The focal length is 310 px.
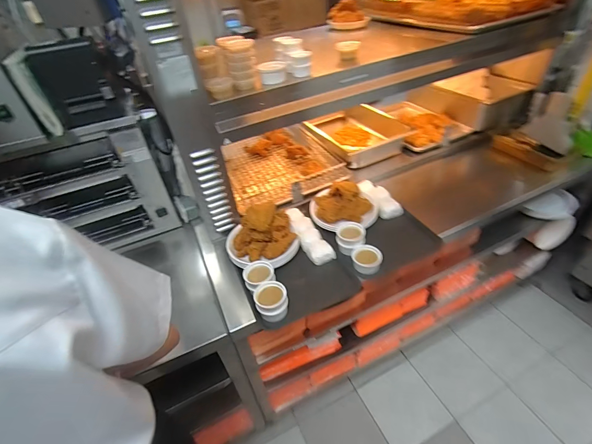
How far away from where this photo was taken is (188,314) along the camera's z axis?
1.215m

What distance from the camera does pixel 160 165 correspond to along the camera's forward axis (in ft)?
4.227

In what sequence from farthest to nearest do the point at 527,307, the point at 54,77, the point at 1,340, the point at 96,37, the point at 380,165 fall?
the point at 527,307 → the point at 380,165 → the point at 96,37 → the point at 54,77 → the point at 1,340

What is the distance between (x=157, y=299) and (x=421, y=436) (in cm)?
125.9

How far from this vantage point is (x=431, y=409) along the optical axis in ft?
4.267

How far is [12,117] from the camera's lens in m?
0.741

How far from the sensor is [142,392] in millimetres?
493

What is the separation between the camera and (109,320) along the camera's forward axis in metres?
0.369

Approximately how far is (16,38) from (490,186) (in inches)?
63.64

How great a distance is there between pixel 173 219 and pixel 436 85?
4.166ft

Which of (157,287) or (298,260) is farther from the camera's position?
(298,260)

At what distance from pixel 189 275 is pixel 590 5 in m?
1.737

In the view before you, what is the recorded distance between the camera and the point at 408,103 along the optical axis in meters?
1.497

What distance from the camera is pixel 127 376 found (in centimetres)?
74.3

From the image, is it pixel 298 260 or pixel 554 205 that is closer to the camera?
pixel 298 260

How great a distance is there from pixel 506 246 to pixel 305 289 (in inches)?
38.63

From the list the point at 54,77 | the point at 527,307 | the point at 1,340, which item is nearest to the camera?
the point at 1,340

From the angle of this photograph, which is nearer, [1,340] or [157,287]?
[1,340]

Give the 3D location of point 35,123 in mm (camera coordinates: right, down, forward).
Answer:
(-645, -244, 777)

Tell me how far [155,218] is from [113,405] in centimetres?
78.6

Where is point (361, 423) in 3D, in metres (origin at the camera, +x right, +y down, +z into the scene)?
(0.272, 0.834, 1.296)

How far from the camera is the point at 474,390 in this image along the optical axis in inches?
51.34

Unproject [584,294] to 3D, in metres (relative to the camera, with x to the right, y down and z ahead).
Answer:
(1.445, 0.364, 1.571)
